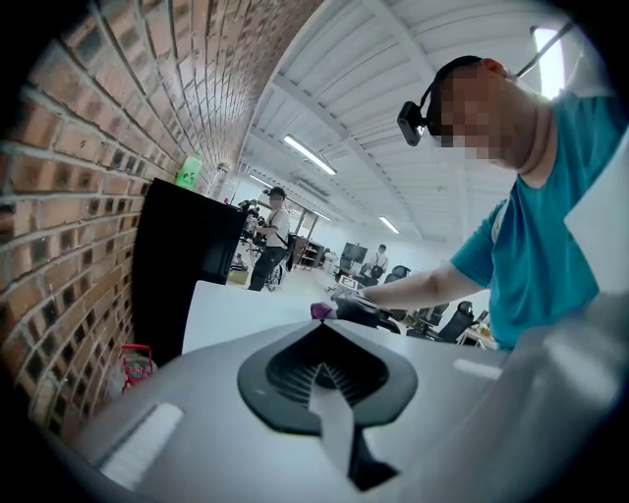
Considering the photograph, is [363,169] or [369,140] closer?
[369,140]

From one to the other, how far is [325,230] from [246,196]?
9.734 feet

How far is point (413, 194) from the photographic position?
2.873m

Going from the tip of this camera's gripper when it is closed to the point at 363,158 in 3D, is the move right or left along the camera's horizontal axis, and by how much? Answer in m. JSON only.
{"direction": "right", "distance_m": 0.809}

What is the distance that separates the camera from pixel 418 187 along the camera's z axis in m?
2.577

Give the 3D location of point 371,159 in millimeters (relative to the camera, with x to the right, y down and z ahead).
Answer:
(1021, -1688, 2430)

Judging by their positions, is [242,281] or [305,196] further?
[305,196]

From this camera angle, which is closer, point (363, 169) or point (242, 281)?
point (242, 281)

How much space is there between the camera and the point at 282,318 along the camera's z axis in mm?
511

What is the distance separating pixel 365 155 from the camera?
2.334 m

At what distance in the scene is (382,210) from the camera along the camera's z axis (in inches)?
162.24

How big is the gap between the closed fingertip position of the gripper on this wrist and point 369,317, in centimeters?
21.8

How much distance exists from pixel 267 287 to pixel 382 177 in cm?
306.8

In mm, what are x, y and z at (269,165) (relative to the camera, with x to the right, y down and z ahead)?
(-1523, -2723, 4287)

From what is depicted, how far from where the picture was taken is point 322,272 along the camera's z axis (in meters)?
4.538

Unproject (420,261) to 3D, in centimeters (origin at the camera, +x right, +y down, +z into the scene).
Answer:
(288.3, 33.2, 367.7)

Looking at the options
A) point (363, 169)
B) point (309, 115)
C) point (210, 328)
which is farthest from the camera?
point (363, 169)

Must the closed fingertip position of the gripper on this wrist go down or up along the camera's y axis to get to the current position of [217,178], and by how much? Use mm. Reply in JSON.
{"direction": "up", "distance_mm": 365}

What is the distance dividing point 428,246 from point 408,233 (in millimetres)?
716

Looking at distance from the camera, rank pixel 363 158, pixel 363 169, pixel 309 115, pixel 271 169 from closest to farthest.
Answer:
pixel 309 115 < pixel 363 158 < pixel 363 169 < pixel 271 169

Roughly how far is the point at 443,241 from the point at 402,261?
1.392 m

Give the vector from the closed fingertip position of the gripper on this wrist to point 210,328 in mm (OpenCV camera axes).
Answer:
(-275, 145, 192)

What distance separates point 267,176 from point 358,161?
10.058ft

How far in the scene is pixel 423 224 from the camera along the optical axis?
12.608ft

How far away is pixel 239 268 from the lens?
202.6cm

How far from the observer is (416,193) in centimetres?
278.1

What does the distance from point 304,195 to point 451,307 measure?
5.261 m
